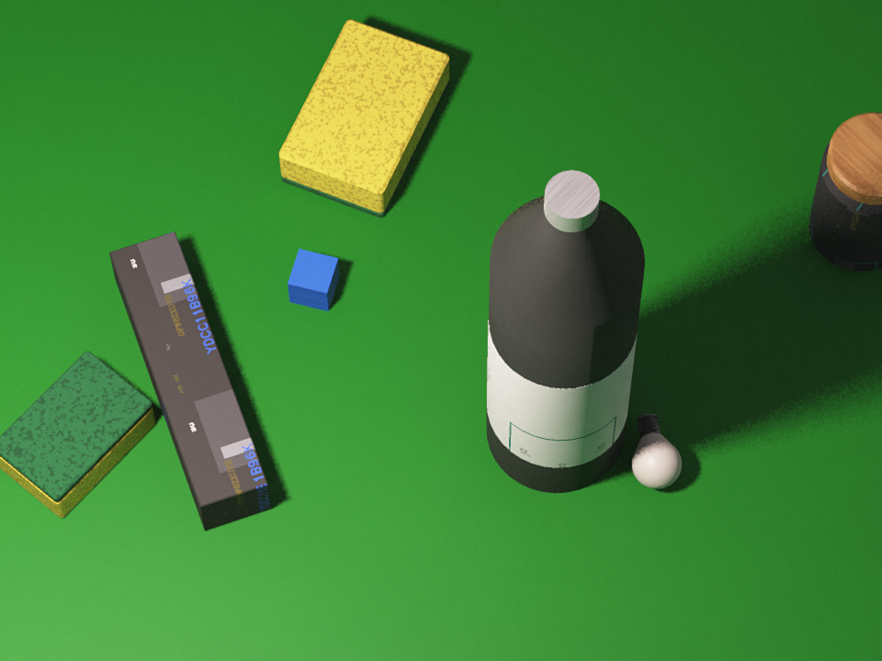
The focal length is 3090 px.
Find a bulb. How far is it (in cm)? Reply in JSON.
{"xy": [655, 455], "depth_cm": 191.7}
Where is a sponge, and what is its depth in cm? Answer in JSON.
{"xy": [74, 433], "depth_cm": 192.4}
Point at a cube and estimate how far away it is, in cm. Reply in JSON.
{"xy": [313, 280], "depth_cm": 197.7}
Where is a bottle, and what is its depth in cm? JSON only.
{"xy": [561, 336], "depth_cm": 173.8}
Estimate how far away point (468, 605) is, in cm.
190.6
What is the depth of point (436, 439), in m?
1.956
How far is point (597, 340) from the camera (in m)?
1.750
